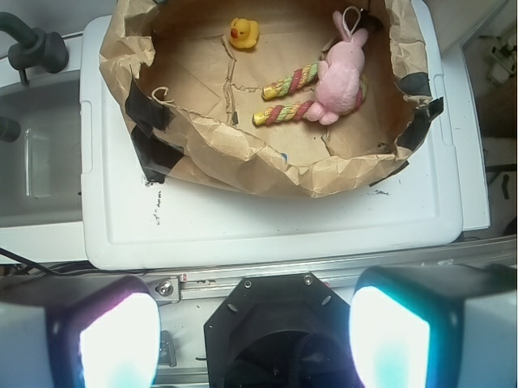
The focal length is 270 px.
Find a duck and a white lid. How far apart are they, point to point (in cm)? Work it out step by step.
Duck: at (243, 34), depth ~ 29.1 cm
White lid: at (268, 218), depth ~ 28.8 cm
Offset across the image ~ 20.7 cm
Depth offset = 29.1 - 28.8 = 0.3 cm
Straight-line distance = sqrt(offset across the image**2 + depth offset**2) = sqrt(20.7**2 + 0.3**2) = 20.7 cm
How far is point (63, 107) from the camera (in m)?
0.321
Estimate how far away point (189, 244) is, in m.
0.289
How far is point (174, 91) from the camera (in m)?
0.296
